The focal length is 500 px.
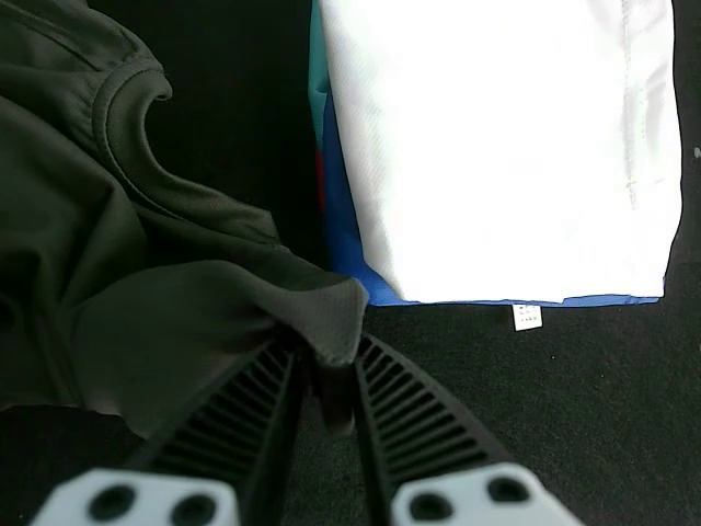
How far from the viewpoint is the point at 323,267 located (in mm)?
260

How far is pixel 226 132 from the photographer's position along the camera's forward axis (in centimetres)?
26.6

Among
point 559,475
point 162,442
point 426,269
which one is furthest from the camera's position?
point 559,475

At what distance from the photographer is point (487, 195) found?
0.683 feet

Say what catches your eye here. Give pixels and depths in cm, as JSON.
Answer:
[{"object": "white shirt", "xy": [492, 143], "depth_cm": 21.1}]

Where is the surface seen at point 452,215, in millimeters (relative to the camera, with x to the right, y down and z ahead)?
(44, -17, 203)

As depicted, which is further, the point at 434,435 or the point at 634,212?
the point at 634,212

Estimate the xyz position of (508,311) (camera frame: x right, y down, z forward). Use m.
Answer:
(0.089, 0.030, 0.272)

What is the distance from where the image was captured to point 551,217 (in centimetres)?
21.5

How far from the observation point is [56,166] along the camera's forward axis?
20.2cm

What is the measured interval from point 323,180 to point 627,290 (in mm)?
148

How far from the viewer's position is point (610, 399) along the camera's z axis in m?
0.272

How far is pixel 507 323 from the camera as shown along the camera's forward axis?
27.0 cm

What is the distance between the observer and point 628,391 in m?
0.276

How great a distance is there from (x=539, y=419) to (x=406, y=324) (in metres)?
0.085

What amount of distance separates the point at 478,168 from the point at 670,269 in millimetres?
181

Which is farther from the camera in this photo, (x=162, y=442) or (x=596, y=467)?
(x=596, y=467)

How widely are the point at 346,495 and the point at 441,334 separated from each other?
0.091 metres
